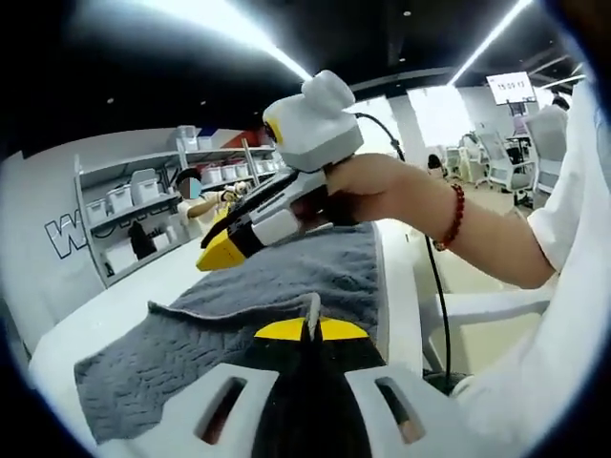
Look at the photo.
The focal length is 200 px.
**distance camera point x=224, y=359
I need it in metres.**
Looks like 0.134 m.

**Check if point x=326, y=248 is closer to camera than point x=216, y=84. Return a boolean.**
true

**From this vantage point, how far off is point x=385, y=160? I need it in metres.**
About 0.159 m from the camera.

